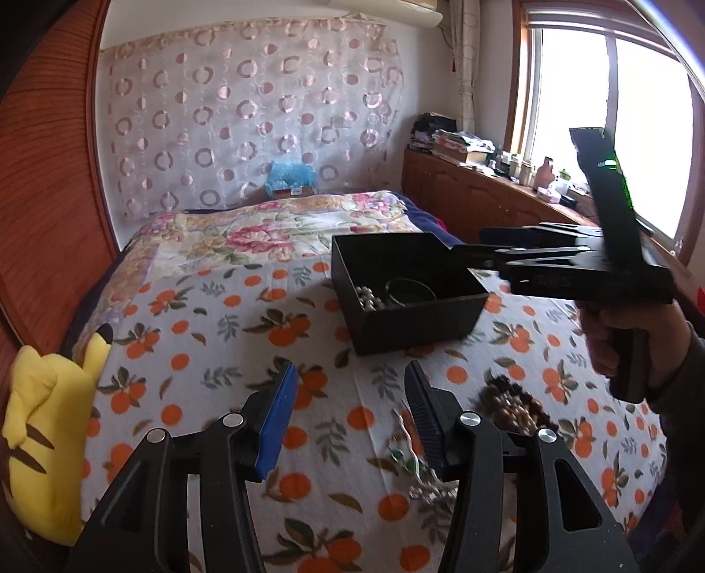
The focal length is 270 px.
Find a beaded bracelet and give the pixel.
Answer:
[513,406]

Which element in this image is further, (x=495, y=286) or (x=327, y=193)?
(x=327, y=193)

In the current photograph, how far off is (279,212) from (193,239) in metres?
0.434

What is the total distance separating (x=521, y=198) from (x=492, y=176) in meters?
0.305

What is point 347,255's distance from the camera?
306 millimetres

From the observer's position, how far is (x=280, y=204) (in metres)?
1.285

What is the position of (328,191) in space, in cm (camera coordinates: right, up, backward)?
(-18.1, 85.4, -202.1)

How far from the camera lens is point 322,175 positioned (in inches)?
76.32

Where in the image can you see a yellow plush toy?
(44, 437)

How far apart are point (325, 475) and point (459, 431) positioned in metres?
0.128

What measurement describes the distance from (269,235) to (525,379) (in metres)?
1.033

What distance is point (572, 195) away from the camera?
1130 mm

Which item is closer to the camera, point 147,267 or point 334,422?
point 334,422

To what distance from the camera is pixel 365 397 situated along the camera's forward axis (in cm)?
20.9

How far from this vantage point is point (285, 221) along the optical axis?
3.841 feet

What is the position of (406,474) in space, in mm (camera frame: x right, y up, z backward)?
(38, -121, -159)

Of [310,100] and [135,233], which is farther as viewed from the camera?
[310,100]

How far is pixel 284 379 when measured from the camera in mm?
99

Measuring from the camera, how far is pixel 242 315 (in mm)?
270
